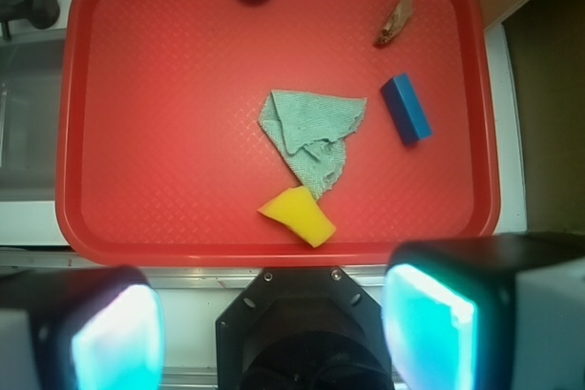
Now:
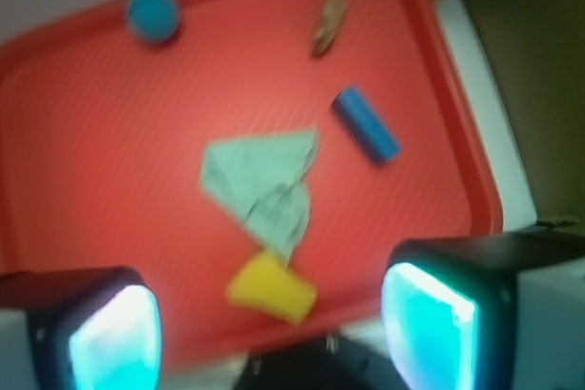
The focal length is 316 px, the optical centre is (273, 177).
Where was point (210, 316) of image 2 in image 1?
[237, 231]
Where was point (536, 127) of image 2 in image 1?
[542, 148]
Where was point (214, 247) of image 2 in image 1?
[256, 175]
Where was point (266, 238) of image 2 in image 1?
[303, 178]
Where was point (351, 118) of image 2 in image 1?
[397, 100]
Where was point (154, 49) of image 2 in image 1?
[247, 2]
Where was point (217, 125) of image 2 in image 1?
[284, 77]
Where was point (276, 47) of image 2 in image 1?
[348, 29]
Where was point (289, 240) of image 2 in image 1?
[322, 183]
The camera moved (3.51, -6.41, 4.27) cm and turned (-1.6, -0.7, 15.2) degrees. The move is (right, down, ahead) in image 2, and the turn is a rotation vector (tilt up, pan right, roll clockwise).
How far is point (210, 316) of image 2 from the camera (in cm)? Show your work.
Match in image 1: (237, 231)
Lens distortion: small
Without the rotation = (237, 231) rotated by (1.6, 0.7, -15.2) degrees = (255, 229)
Shift in y = 229 - 316 = -87 px
Pixels from centre = 229 - 177 = 52 px
Depth = (focal length · move down - pixels from centre · move ahead) / shift = (316 · (-6.41) - 52 · 4.27) / (-87) = (-2025.56 - 222.04) / (-87) = -2247.6 / (-87) = 25.8 cm
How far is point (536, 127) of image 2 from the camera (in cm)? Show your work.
Match in image 1: (542, 148)
Lens distortion: too large to triangulate
Depth by eye ≈ 24.0 cm
